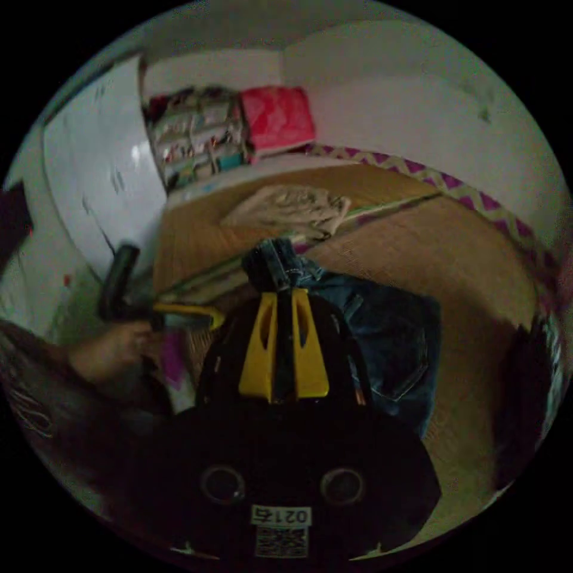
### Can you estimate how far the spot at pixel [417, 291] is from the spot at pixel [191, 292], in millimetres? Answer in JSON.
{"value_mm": 740}

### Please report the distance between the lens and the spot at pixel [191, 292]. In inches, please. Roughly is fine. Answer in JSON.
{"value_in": 21}

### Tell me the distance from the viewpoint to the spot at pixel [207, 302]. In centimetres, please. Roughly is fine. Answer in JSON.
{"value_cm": 49}

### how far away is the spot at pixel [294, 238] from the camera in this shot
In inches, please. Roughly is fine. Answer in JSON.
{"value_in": 25}

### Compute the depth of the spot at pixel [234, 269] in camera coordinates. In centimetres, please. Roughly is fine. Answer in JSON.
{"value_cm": 57}

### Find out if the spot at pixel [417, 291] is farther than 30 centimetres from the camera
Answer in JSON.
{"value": true}

